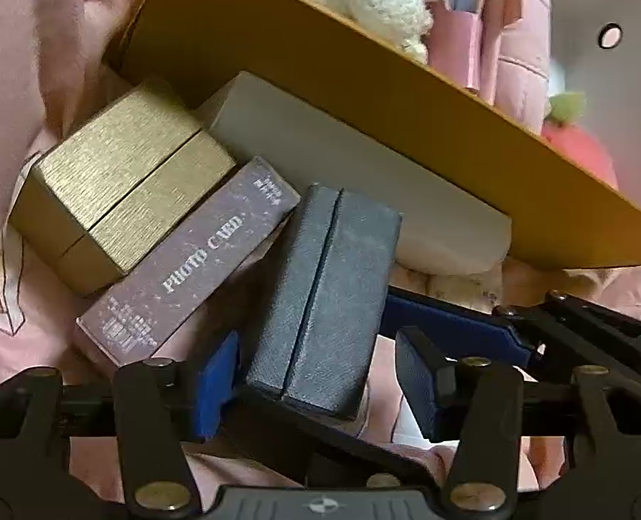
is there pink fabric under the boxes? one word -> Yes
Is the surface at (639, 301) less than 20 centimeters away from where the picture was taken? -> No
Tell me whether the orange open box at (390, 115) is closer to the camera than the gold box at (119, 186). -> No
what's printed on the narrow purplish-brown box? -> It has the words PHOTO CARD printed on it in light lettering.
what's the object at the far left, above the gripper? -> It's a gold box with a seam around it where the lid closes.
